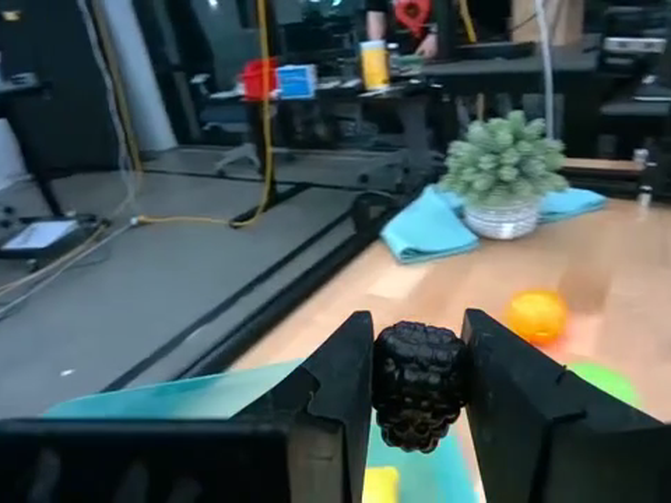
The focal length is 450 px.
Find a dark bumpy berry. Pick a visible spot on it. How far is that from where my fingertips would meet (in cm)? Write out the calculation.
Where the fingertips would meet: pixel (419, 335), depth ≈ 11.0 cm
Dark bumpy berry: pixel (421, 358), depth ≈ 8.9 cm
Forward = object depth - fingertip depth = 8.9 - 11.0 = -2.1 cm
Right of the fingertips ≈ -0.1 cm
Down from the fingertips ≈ 0.1 cm
Total distance = sqrt(forward^2 + right^2 + down^2) = sqrt((-2.1)^2 + (-0.1)^2 + 0.1^2) = 2.1 cm
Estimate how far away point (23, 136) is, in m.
2.844
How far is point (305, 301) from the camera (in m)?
0.497
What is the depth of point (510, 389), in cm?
7.2
